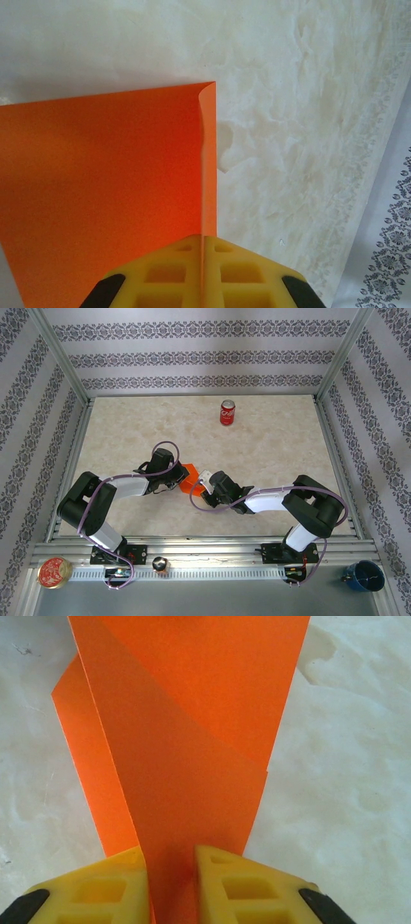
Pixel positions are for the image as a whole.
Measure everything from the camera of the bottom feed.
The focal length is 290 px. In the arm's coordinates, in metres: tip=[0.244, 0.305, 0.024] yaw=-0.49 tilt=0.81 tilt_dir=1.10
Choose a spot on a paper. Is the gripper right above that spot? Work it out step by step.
Paper: pixel (189, 716)
Spot straight below the gripper: (175, 859)
Gap right in the image: about 0.006 m
Gap up in the image: about 0.045 m
Image right, in the arm's axes = (cos(yaw), sin(yaw)) = (cos(-0.49), sin(-0.49)) = (0.882, -0.471)
Image up, in the arm's axes = (-sin(yaw), cos(yaw)) = (0.471, 0.882)
Move = gap right * image right + gap up * image up = 0.006 * (0.882, -0.471) + 0.045 * (0.471, 0.882) = (0.026, 0.037) m
Goal = tip + move = (0.244, 0.305) + (0.026, 0.037) = (0.270, 0.342) m
Distance to move = sqrt(0.026^2 + 0.037^2) = 0.045 m
Lined up (within 0.02 m)? 0.045 >= 0.02, so no
